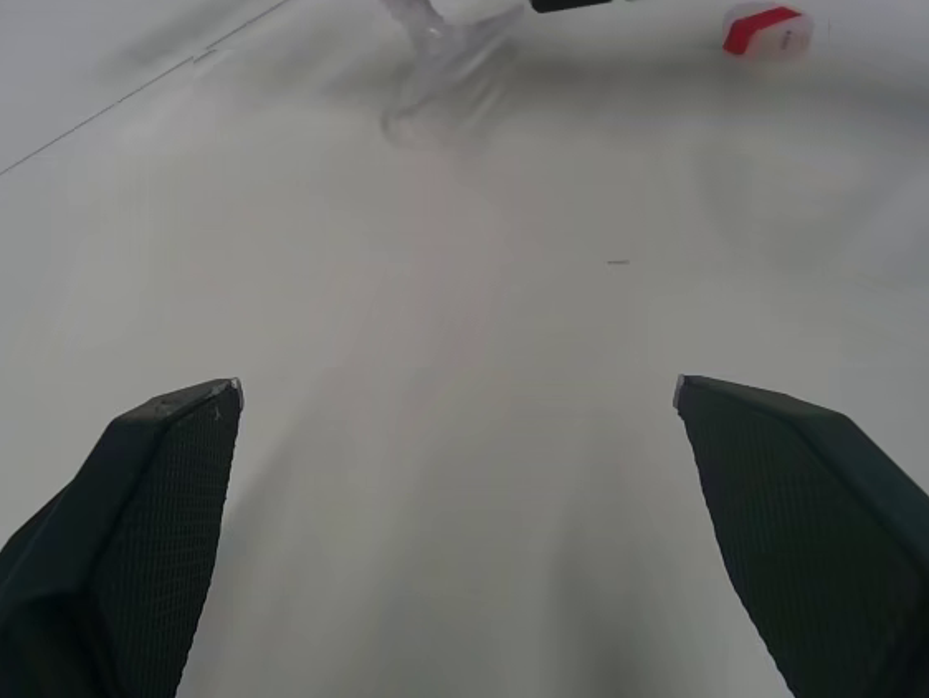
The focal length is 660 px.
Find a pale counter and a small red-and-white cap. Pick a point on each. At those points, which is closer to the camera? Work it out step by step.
Pale counter: pixel (422, 490), depth ≈ 15.5 cm
Small red-and-white cap: pixel (762, 32), depth ≈ 29.7 cm
Compare the depths: 15.5 < 29.7
Answer: pale counter
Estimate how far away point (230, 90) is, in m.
0.29
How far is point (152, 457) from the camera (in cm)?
7.0
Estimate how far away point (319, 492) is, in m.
0.15
